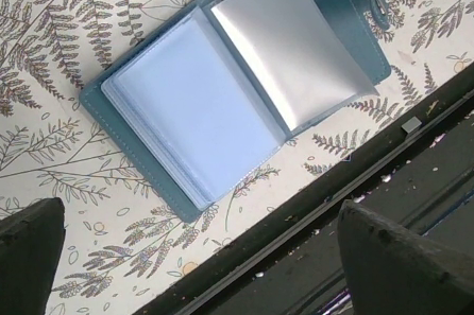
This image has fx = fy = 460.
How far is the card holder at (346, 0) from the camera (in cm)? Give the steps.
Physical span ≈ 9.9 cm
Edge pixels: (195, 0), (297, 132)
Span in the image = √((297 - 195)² + (132 - 0)²) = 167 px
Distance = focal length · physical span / span in the image = 460 · 9.9 / 167 = 27.3 cm
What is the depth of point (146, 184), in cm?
27.1
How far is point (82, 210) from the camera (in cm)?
26.3
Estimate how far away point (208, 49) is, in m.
0.248
